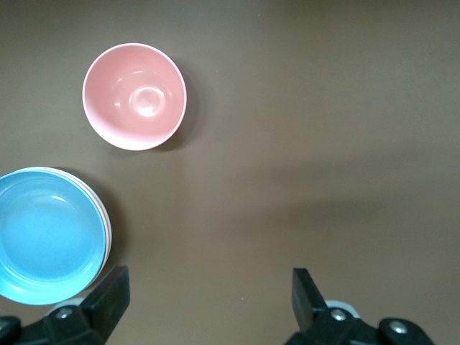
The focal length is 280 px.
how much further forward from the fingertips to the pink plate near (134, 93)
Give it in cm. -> Around 25.2 cm to go.
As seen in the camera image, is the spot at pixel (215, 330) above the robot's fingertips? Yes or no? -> No.
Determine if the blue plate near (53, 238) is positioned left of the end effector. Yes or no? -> Yes.
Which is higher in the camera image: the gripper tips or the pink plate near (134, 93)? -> In the camera image, the pink plate near (134, 93) appears higher than the gripper tips.
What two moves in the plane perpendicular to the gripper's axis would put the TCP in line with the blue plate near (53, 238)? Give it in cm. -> Shift 26.4 cm left and 7.2 cm down.
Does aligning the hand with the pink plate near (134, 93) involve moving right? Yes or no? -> No.
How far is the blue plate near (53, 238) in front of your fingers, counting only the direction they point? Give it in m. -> Close to 0.261 m.
